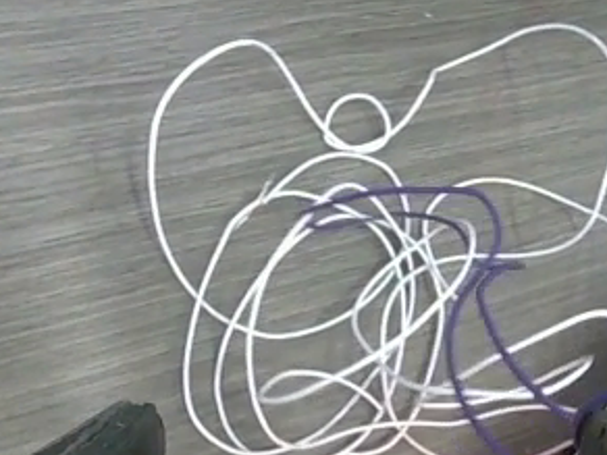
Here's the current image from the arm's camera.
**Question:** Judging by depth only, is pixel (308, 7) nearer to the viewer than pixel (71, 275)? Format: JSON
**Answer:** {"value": false}

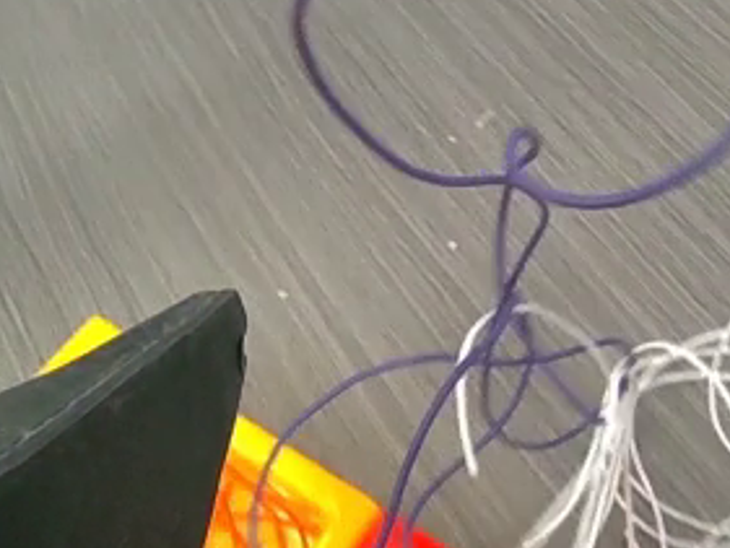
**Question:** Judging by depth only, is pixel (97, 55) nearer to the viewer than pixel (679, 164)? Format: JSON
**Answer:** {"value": false}

